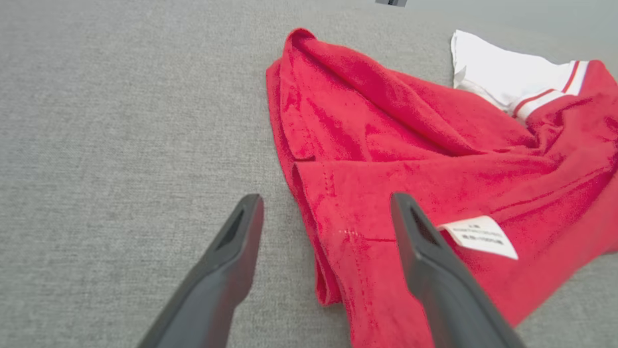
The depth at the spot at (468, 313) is 6 centimeters.
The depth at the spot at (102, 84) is 21 centimeters.
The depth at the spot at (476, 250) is 12 centimeters.
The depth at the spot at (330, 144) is 19 centimeters.
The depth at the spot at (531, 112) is 21 centimeters.
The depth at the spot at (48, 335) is 12 centimeters.
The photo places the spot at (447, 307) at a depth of 7 centimeters.
